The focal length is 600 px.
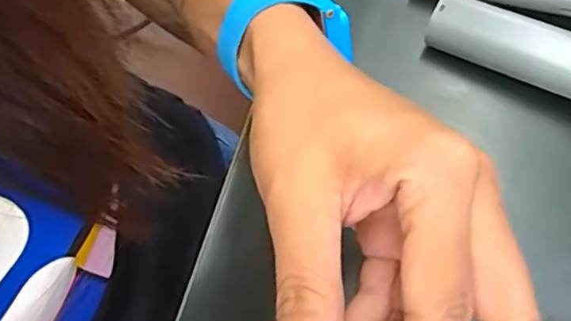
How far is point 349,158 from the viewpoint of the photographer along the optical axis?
0.172 m

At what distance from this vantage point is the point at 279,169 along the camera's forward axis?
17.6 cm

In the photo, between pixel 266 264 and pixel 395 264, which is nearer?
pixel 395 264

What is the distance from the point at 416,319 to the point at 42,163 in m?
0.136

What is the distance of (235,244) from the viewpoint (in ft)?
1.268

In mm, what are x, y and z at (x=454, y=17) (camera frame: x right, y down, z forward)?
(92, -78, 312)

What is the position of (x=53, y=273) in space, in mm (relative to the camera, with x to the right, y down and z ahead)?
(-84, 40, 237)

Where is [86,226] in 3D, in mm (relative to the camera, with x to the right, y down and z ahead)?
(-75, 24, 244)

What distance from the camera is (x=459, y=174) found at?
16.1cm

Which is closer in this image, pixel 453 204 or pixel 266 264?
pixel 453 204

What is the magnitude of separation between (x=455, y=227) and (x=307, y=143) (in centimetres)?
4.8

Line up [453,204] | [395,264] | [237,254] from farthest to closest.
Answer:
1. [237,254]
2. [395,264]
3. [453,204]

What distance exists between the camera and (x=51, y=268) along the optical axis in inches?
9.26

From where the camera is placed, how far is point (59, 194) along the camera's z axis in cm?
22.7

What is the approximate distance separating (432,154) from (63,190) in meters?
0.136

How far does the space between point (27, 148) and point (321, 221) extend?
0.105 m

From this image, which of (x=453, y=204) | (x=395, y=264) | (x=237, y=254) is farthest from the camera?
(x=237, y=254)

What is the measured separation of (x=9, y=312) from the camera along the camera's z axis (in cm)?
22.6

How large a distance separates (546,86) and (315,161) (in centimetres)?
18.3

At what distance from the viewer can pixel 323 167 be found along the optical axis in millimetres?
173

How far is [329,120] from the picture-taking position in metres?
0.178

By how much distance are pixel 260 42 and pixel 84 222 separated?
0.319 feet
